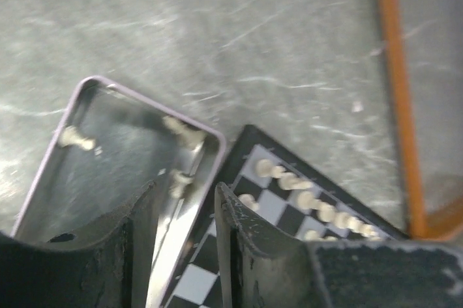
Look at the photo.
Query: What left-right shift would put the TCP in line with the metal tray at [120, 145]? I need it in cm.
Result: I need to move sideways to line up with the metal tray, and the move is 6.2 cm to the left.
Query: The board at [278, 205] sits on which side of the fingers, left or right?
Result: In the photo, the board is found to the right of the gripper.
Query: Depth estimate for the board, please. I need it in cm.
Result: Seen from the camera, the board lies at a depth of 28.7 cm.
